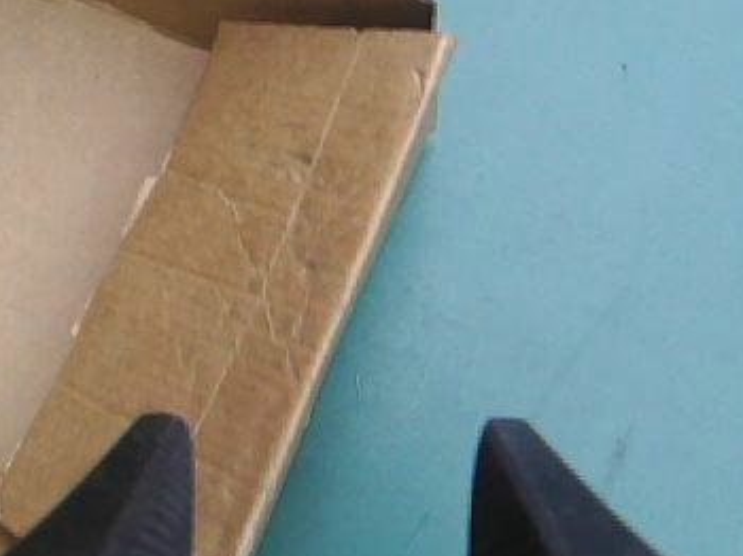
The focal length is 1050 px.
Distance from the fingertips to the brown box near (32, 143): 29.5 cm.
